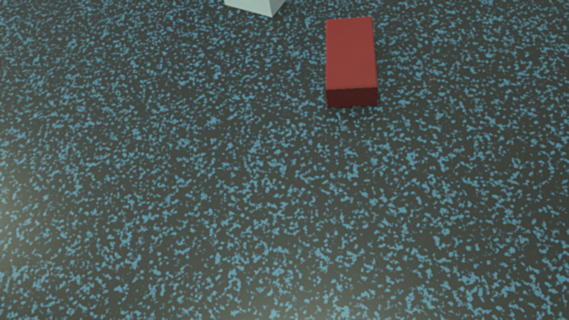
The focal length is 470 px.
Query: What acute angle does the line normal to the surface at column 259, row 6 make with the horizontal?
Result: 0°
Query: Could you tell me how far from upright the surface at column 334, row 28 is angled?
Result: 90°
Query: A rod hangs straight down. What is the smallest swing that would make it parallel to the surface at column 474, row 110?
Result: 90°
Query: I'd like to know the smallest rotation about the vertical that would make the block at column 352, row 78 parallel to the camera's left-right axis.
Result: 87°
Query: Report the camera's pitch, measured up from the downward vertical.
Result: 35°
